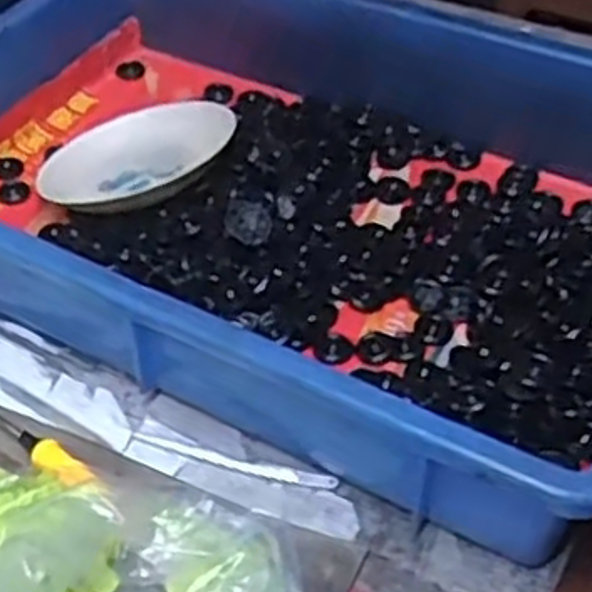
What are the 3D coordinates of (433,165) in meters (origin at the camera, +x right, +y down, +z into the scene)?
(0.077, -0.073, 0.630)

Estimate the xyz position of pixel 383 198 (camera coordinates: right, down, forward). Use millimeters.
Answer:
(48, -54, 614)

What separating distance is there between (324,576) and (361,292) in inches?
6.67

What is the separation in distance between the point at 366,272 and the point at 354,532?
0.155 m

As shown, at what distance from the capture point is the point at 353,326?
54.4 cm

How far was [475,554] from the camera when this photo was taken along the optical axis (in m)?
0.450

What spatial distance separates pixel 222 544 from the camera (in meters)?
0.431

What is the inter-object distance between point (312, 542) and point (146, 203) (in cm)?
22.1

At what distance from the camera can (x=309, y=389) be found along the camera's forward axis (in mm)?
426

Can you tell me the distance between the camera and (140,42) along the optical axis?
0.719 meters

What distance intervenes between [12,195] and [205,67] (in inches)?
6.61

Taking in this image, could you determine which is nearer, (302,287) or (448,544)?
(448,544)

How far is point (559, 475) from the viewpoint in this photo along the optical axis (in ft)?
1.272

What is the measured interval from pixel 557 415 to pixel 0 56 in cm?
37.4

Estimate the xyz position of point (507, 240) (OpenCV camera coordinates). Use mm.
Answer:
(109, -27, 571)

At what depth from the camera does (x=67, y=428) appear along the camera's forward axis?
49.5 cm

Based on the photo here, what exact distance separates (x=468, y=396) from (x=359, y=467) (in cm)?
6.2

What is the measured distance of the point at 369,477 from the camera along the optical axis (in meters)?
0.469

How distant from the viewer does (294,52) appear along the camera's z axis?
0.675m

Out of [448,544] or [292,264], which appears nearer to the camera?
[448,544]
